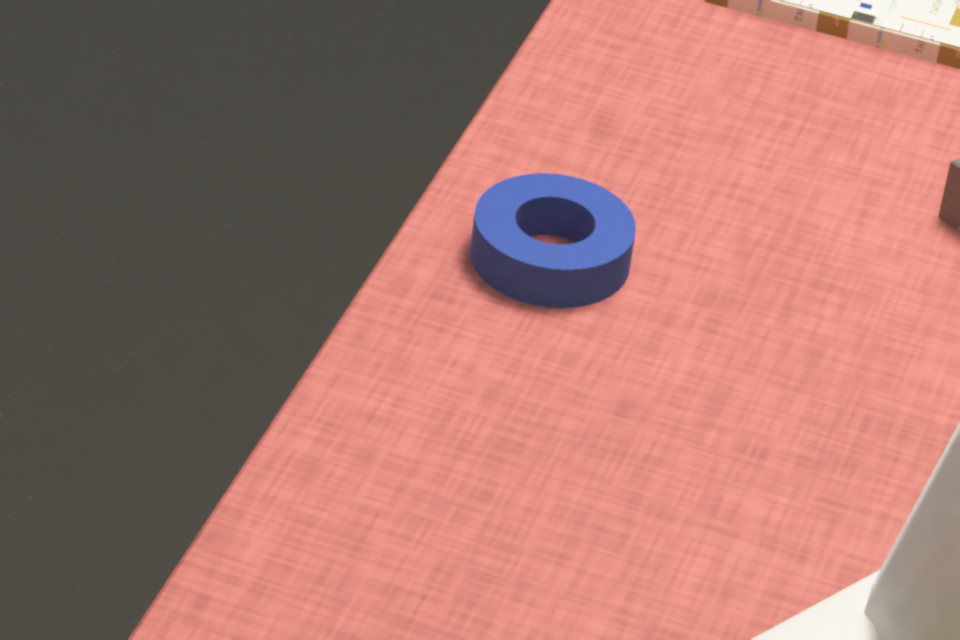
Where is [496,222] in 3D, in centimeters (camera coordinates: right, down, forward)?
(0.6, -3.8, 134.8)

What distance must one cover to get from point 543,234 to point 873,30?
21.9 centimetres

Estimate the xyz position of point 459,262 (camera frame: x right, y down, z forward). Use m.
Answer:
(-0.008, -0.023, 1.357)

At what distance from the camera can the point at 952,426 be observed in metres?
1.305

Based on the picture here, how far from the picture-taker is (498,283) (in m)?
1.342

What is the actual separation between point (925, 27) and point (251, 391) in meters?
0.979

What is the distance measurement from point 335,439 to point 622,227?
0.163 meters

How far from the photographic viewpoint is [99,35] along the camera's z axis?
2.741m

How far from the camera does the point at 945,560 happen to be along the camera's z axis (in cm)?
88.6

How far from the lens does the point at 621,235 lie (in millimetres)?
1349

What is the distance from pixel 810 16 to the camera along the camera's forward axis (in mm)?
1515

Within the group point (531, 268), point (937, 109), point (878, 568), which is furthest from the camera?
point (937, 109)

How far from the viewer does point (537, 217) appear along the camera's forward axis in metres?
1.370

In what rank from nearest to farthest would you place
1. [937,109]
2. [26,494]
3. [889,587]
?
[889,587] → [937,109] → [26,494]

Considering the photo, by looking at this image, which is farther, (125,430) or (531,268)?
(125,430)

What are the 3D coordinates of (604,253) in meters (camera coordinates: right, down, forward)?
(0.049, -0.026, 1.339)

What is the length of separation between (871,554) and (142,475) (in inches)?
44.97

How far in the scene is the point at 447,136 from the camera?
2677 millimetres

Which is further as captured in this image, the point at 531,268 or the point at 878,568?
the point at 531,268

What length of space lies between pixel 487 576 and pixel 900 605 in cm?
32.2

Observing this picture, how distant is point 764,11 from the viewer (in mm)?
1521

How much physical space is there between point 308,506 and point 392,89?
1511mm
